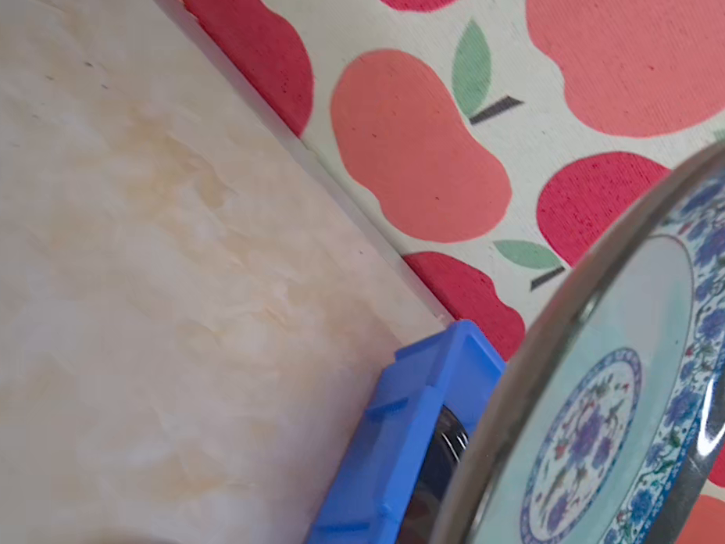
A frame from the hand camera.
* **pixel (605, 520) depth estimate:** 14.5 cm.
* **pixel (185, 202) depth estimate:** 39.3 cm.
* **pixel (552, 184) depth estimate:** 45.9 cm.
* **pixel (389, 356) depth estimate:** 47.9 cm.
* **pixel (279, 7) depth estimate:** 44.8 cm.
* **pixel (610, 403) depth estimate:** 12.3 cm.
